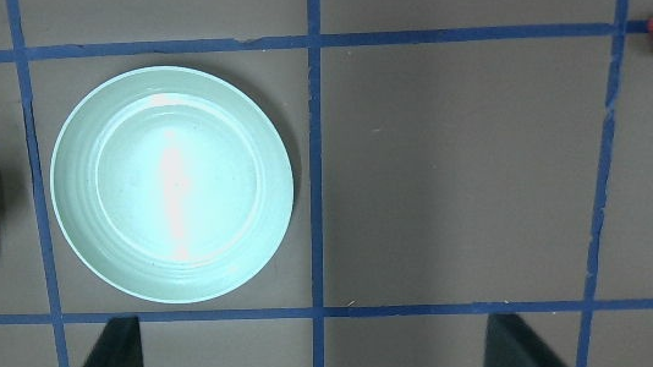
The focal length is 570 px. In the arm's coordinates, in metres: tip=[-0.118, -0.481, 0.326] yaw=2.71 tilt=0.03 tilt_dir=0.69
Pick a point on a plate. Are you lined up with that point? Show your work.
Plate: pixel (173, 184)
Where the gripper would land: (298, 144)
Offset right in the picture: about -0.105 m
Offset up in the picture: about -0.030 m
Picture right, in the arm's axes = (cos(yaw), sin(yaw)) = (cos(2.71), sin(2.71)) = (-0.908, 0.418)
Picture up, in the arm's axes = (-sin(yaw), cos(yaw)) = (-0.418, -0.908)
Move = offset right * picture right + offset up * picture up = -0.105 * (-0.908, 0.418) + (-0.030) * (-0.418, -0.908) = (0.108, -0.017) m
New position = tip + move = (-0.118, -0.481) + (0.108, -0.017) = (-0.010, -0.498) m
Length of the move = sqrt(0.108^2 + (-0.017)^2) = 0.109 m
Lined up (within 0.02 m)? 0.109 >= 0.02, so no
